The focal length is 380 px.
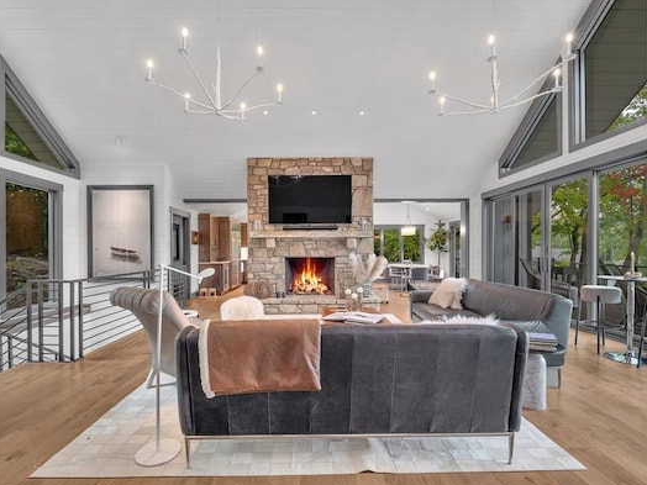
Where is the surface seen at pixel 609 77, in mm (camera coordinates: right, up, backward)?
(3774, 2184, -5240)

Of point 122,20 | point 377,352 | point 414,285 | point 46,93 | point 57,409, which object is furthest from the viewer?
point 414,285

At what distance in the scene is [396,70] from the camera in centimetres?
567

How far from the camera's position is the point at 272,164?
751 centimetres

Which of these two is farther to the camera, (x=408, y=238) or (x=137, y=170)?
(x=408, y=238)

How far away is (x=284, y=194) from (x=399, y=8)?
12.1 feet

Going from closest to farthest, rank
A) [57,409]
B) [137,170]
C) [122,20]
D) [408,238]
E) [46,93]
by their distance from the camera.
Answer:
[57,409]
[122,20]
[46,93]
[137,170]
[408,238]

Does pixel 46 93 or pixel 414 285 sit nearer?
pixel 46 93

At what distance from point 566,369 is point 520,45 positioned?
4250 mm

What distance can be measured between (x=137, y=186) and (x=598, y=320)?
7.53m

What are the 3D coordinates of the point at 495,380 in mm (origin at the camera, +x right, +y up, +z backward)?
(933, -754, -2097)

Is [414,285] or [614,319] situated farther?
[414,285]

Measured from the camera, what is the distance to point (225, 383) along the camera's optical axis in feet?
6.46

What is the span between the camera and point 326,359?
6.68ft

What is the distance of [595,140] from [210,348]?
559 cm

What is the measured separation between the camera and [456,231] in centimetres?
1308

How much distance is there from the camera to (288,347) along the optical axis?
1.99 m

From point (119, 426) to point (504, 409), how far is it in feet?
8.12

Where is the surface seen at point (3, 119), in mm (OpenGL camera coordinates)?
(-4482, 1722, -5261)

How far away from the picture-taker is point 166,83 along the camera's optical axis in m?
5.74

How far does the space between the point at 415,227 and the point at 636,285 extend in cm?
922

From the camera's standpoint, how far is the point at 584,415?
282 cm

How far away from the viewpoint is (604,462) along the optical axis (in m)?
2.21
